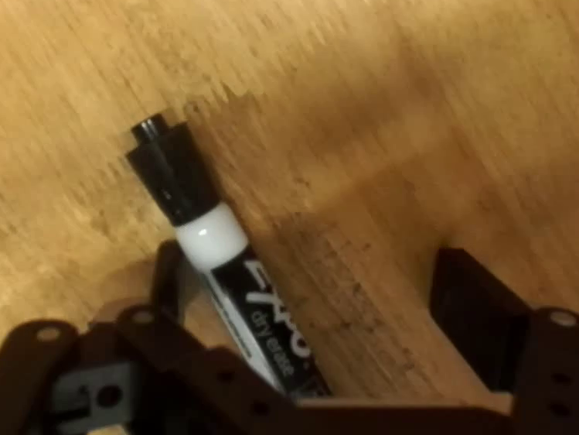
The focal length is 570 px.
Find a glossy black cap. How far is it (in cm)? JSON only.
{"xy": [164, 157], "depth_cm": 14.2}
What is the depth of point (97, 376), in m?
0.112
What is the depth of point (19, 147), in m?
0.157
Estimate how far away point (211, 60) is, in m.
0.152
